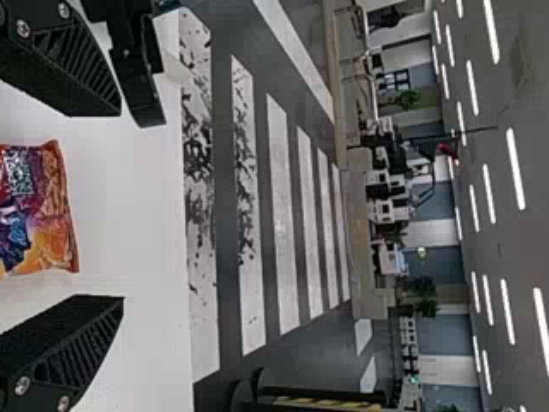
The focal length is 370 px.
For the spot at x=530, y=198 and the spot at x=153, y=299, whose distance to the camera is larger?
=> spot at x=530, y=198
For the spot at x=544, y=31 and the spot at x=225, y=309, whose distance to the camera is larger?
=> spot at x=544, y=31
For the spot at x=369, y=107 and the spot at x=330, y=172, whose distance to the camera is larger?
=> spot at x=369, y=107
How far away does the spot at x=313, y=241 sit from the point where this was shot in meters?
=> 4.52
What distance is there between the spot at x=313, y=241 and the spot at x=153, y=299 in meters?
=> 3.93
